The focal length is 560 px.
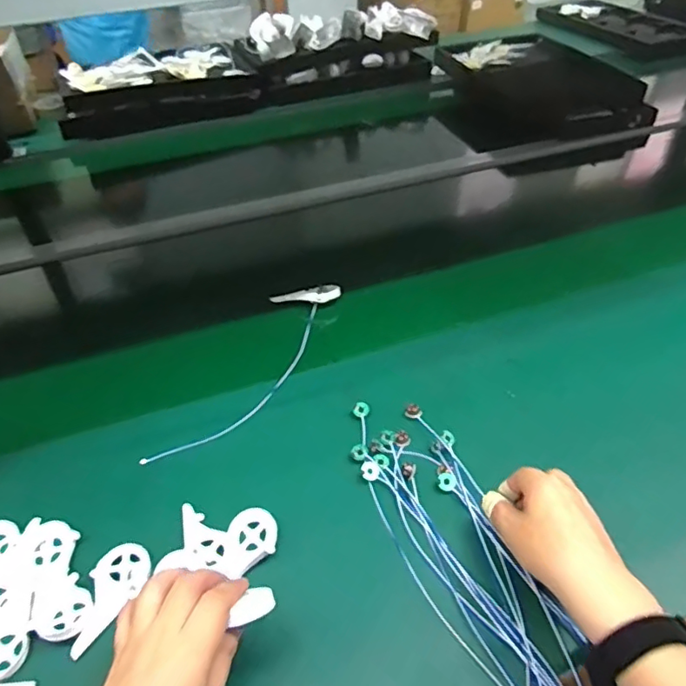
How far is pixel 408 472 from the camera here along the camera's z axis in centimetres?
55.6

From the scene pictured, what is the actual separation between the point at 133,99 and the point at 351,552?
3.772 feet

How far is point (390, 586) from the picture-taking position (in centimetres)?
48.4

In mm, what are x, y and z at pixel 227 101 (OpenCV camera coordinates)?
(-276, -572, 1319)

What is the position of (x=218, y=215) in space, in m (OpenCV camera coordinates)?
(-0.225, -0.229, 0.998)

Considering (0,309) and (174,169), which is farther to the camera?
(0,309)

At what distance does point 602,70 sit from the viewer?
1.231 m

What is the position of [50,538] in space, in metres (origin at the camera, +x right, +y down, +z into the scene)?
(-0.274, 0.183, 0.509)

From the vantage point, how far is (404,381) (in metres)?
0.651

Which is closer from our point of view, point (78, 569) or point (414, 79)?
point (78, 569)

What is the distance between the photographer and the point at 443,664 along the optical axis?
436mm

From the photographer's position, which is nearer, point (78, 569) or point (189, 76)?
point (78, 569)

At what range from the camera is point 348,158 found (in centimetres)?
152.7

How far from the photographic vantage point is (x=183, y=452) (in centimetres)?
57.9

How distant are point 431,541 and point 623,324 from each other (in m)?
0.398

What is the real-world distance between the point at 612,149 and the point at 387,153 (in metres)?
0.582

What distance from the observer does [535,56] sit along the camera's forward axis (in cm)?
134.1

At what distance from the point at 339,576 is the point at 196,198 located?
1147 millimetres

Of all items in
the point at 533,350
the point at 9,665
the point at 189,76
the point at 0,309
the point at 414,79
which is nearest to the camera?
the point at 9,665

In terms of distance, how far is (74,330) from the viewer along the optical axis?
1.342 m

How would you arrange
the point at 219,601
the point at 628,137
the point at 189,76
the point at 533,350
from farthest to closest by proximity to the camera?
the point at 189,76, the point at 628,137, the point at 533,350, the point at 219,601

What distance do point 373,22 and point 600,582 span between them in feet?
4.476

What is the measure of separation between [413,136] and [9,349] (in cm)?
117.1
